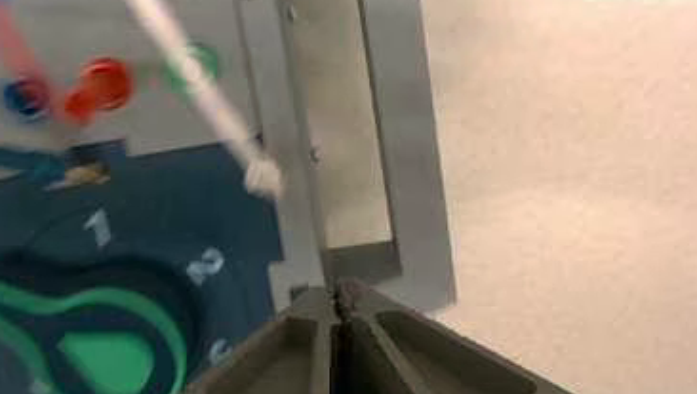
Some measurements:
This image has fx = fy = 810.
The distance from the camera to the green knob located at (86, 351) is 21.5 centimeters.
The point at (282, 92) has a depth from the camera of 21.6 centimeters.
The estimated depth of the point at (160, 130) from the camera is 21.8 centimeters.
